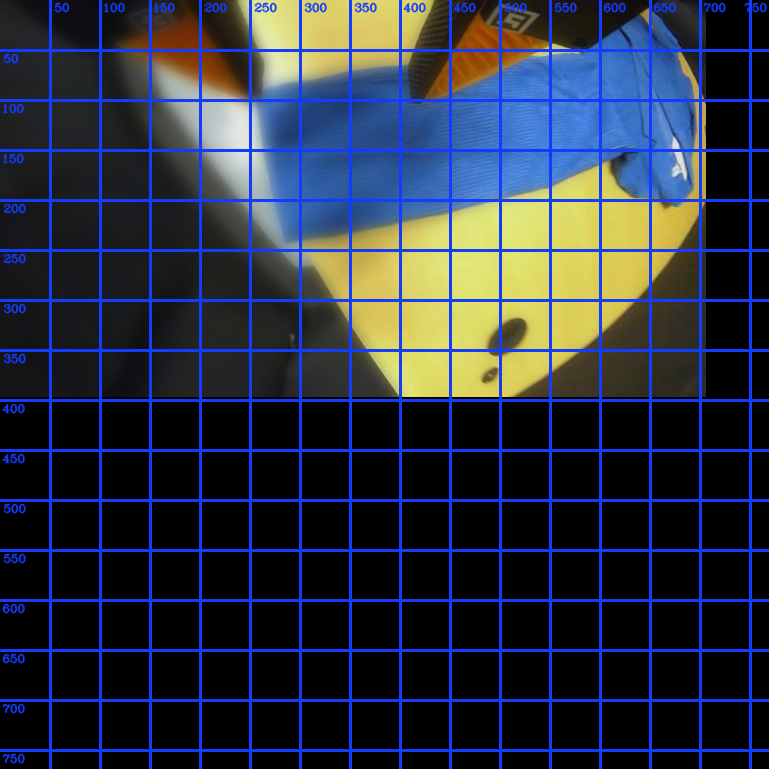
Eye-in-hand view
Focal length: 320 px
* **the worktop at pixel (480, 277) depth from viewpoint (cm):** 27
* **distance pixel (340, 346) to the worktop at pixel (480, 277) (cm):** 58
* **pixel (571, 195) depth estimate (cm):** 29
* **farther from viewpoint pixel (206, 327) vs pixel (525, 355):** pixel (206, 327)
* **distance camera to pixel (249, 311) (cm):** 77
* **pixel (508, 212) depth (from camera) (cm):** 28
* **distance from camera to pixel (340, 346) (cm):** 71
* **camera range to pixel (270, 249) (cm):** 99
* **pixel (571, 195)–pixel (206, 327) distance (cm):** 74
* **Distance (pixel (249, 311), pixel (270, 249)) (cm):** 27
